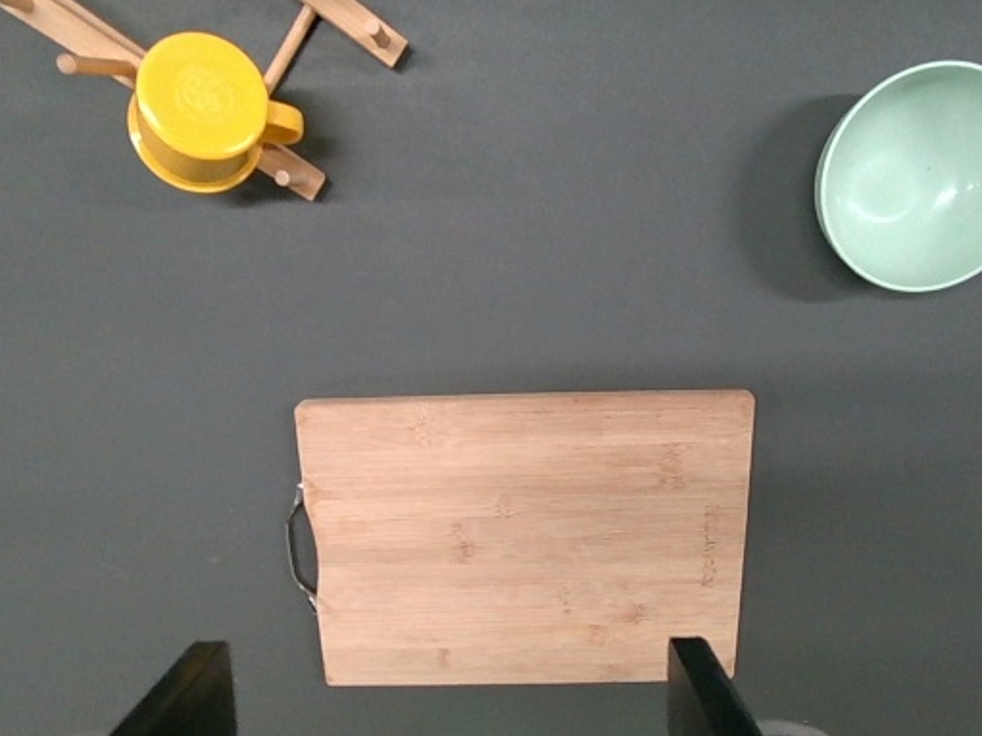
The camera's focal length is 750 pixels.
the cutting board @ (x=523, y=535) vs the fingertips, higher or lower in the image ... higher
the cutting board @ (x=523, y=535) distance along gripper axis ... 39.5 cm
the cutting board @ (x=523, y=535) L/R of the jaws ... right
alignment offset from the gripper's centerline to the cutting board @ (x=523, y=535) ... 2.8 cm to the right; 7.0 cm down
